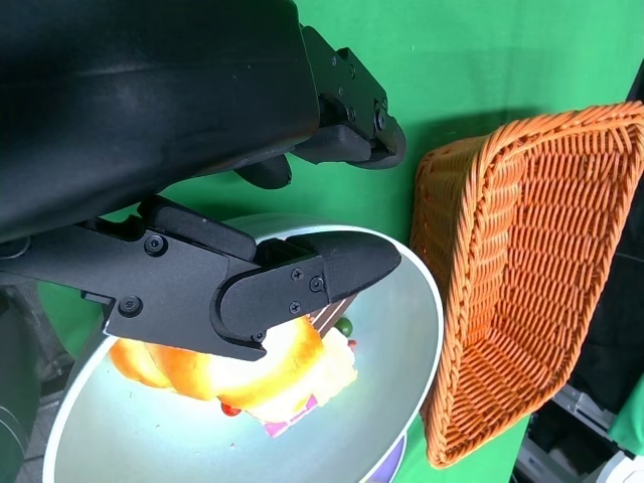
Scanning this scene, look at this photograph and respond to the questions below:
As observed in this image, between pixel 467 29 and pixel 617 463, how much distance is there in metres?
1.061

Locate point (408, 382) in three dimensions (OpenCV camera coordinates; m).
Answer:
(0.053, 0.093, 0.261)

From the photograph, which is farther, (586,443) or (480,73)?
(586,443)

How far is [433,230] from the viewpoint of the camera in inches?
11.13

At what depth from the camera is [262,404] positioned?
169 mm

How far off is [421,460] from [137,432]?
374 mm

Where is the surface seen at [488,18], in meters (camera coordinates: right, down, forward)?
(0.114, -0.160, 0.279)

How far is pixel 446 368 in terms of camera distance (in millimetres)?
273

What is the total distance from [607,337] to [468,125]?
2.485 ft

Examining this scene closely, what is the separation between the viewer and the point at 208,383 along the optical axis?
158mm

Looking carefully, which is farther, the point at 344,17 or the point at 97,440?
the point at 344,17

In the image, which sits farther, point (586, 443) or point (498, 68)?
point (586, 443)

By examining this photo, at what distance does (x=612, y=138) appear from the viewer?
0.298 metres

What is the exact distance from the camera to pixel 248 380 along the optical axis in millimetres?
164

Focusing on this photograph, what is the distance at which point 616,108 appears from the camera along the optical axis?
254 millimetres

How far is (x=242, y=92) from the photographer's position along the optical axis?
0.078 meters

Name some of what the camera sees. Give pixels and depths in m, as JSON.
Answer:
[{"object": "bowl", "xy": [403, 393], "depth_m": 0.263}]

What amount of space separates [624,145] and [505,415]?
0.842 ft
